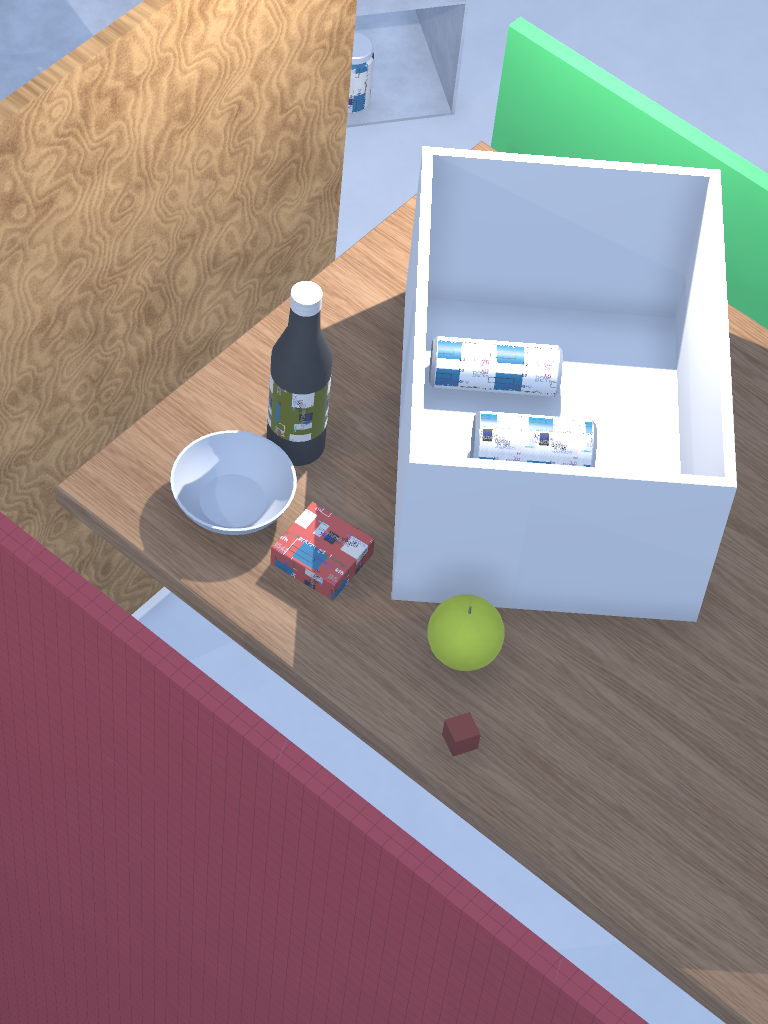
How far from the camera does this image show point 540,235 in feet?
8.77

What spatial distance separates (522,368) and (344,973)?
87.2 cm

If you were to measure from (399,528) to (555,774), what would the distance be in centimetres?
27.5

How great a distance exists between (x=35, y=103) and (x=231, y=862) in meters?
0.90

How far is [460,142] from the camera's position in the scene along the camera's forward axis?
3976 millimetres

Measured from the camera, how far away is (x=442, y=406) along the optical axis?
267.4 cm

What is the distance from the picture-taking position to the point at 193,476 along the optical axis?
2.58 metres

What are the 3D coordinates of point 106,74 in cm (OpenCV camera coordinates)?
(-27.9, -43.9, 260.3)

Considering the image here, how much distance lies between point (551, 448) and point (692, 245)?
28.0 centimetres

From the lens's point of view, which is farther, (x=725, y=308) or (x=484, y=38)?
(x=484, y=38)

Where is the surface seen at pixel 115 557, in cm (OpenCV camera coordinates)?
(-34.0, 5.8, 327.7)

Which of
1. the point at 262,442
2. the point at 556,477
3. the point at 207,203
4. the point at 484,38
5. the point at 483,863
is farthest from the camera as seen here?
the point at 484,38

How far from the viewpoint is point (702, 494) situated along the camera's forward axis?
237.4 centimetres

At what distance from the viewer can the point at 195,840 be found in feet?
6.54

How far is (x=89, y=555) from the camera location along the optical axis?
3214 mm

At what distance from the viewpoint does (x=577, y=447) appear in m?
2.58

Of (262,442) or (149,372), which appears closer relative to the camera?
(262,442)
